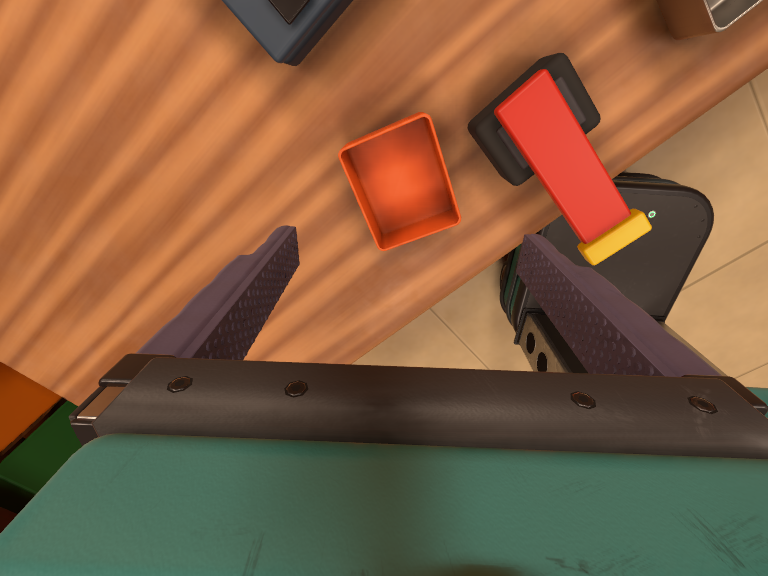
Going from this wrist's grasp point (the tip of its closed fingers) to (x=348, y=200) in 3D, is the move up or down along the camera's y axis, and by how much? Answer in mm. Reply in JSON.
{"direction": "up", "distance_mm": 86}

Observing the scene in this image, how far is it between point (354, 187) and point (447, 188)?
0.11m

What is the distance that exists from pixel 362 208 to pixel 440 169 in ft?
0.35

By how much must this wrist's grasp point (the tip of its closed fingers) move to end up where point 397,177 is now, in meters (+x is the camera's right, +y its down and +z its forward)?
(0.002, -0.109, 0.214)

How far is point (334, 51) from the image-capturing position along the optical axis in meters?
0.37

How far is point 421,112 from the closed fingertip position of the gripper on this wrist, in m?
0.23

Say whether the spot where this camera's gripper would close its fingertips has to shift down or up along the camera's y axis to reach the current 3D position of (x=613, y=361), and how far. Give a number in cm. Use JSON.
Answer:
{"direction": "down", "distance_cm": 4.7}

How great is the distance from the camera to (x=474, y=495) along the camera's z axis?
0.174ft

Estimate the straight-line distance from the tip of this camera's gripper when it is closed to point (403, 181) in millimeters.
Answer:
241

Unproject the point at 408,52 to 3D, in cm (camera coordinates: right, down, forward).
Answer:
(2.5, -24.3, 36.4)

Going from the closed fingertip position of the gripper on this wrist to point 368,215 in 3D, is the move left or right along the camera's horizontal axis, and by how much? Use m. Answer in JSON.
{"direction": "left", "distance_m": 0.032}

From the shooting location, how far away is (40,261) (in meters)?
0.49

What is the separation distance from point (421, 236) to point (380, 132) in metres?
0.12

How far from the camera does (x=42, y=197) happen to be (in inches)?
17.59

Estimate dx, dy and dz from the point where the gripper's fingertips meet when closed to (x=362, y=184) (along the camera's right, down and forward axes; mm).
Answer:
(-40, -102, 218)

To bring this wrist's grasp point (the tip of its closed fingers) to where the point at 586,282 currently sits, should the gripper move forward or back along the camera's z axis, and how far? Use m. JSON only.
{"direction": "back", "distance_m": 0.063}

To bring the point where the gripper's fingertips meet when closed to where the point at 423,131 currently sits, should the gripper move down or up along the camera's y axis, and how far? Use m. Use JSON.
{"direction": "up", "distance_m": 0.153}

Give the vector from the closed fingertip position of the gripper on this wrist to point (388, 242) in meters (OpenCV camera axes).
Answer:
(-0.009, -0.032, 0.216)

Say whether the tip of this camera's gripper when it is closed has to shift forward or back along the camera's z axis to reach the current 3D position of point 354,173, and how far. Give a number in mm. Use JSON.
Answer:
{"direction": "forward", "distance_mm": 199}

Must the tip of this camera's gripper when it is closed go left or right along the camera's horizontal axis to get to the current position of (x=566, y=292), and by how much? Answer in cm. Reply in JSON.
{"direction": "right", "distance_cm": 6.3}
